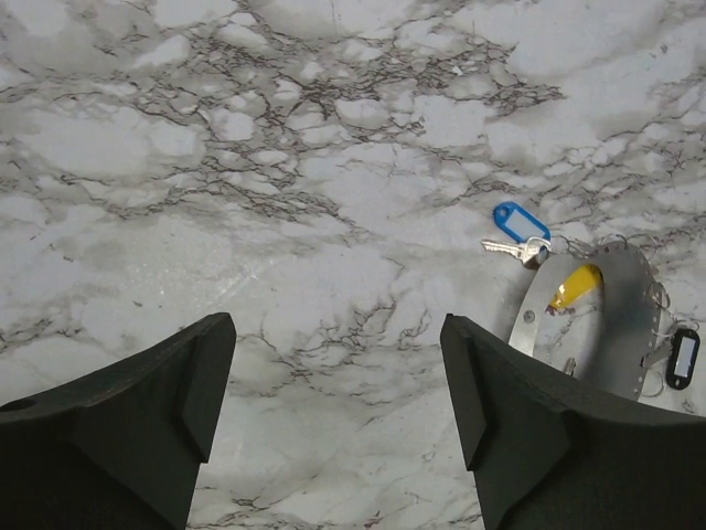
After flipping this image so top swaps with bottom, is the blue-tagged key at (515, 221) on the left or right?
right

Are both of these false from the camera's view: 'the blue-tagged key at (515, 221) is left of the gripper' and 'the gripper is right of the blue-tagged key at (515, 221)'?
yes

